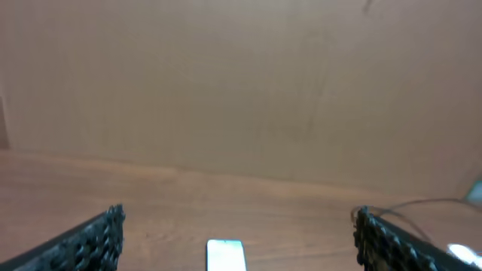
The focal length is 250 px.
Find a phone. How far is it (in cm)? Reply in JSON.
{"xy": [224, 256], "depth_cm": 47.7}
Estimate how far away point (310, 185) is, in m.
0.79
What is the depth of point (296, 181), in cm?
79.7
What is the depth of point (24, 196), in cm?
52.5
